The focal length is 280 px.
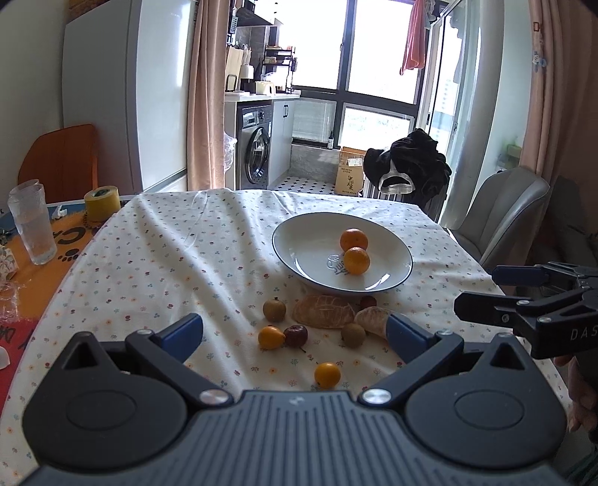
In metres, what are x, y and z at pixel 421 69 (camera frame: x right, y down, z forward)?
(1.252, -1.777, 2.121)

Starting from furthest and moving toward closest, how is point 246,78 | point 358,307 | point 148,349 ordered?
point 246,78, point 358,307, point 148,349

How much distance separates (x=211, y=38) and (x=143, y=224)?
109.3 centimetres

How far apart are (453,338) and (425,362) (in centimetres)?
2.0

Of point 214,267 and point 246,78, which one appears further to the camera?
point 246,78

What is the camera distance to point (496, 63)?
32.97 inches

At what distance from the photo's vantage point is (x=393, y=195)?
1374 mm

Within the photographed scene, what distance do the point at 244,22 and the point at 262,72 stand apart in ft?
2.512

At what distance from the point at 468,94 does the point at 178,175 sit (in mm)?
1654

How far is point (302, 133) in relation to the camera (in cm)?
288.2

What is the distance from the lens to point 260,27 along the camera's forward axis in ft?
7.376

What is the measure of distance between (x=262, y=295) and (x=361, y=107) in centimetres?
279.7

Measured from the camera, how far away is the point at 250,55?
238.7 cm

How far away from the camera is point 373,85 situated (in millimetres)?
2418

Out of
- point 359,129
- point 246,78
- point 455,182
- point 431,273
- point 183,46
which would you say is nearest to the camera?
point 431,273

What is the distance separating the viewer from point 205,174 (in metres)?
1.309

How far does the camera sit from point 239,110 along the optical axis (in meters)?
1.570

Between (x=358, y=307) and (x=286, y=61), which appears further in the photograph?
(x=286, y=61)

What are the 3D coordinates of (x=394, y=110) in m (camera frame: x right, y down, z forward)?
(1.018, -1.430, 2.486)

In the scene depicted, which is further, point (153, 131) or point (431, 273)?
point (153, 131)

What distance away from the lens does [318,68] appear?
249.6 cm

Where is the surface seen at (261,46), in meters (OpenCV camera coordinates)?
(-0.359, -2.132, 2.349)

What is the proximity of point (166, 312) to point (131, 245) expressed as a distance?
0.585ft
